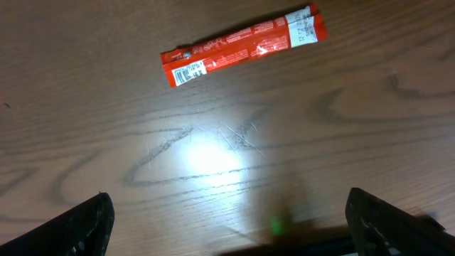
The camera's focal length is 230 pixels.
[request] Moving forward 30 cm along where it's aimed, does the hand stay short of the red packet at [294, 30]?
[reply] no
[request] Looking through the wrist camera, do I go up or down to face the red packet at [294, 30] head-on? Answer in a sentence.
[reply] As shown by the wrist cam, the gripper reaches the red packet at [294, 30] in aim by moving up.
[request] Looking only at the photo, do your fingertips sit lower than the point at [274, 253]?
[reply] No.
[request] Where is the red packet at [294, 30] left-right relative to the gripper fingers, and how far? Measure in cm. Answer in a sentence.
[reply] The lateral offset of the red packet at [294, 30] from the gripper fingertips is 6.3 cm to the right.
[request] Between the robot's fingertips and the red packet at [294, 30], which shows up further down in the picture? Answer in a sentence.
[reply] The robot's fingertips are further down in the picture.
